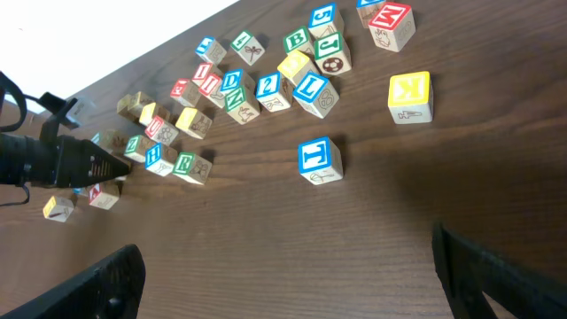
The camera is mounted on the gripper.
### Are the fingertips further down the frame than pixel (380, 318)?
No

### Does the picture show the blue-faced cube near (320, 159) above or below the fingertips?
Above

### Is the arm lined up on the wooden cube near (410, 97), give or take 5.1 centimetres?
No

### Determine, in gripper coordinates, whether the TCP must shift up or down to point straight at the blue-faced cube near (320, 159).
Down

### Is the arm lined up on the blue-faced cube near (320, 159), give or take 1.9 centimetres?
No

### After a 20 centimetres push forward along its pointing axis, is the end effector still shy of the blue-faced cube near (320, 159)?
No

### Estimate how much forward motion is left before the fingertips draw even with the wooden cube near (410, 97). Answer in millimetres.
154 millimetres

